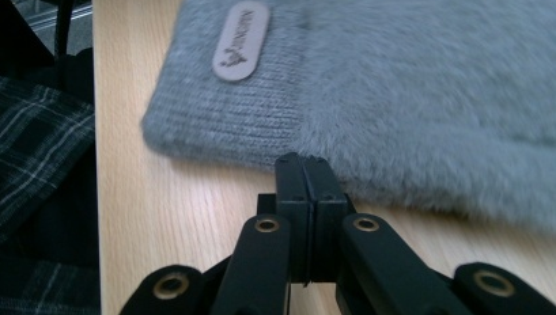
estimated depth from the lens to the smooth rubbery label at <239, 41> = 13.7 cm
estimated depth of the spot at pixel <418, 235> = 10.3 cm
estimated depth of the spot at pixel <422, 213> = 10.7 cm
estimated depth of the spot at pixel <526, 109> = 10.0 cm
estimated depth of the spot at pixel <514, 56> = 11.2 cm
